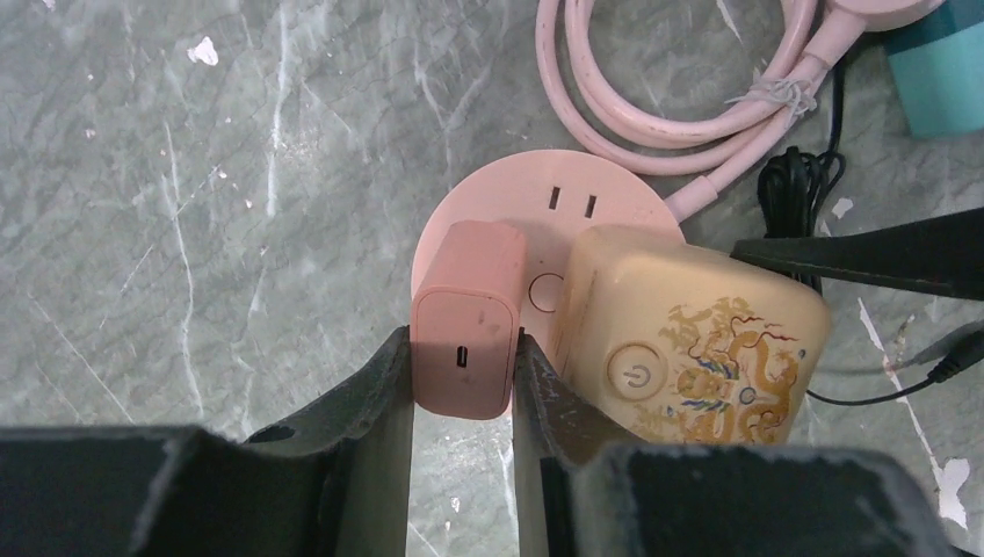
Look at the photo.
Tell me how wide the pink plug at x=467, y=308 is. Report lengths in meters. Round it. roughly 0.03 metres
Farther one, the pink plug at x=467, y=308 or the round socket at x=569, y=187? the round socket
